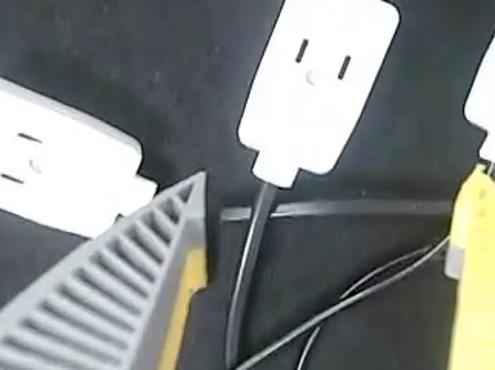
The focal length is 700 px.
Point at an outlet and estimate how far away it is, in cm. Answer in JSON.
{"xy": [22, 152], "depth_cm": 18.3}
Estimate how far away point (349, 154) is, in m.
0.201
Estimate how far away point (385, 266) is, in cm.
20.2
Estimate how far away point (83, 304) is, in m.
0.095
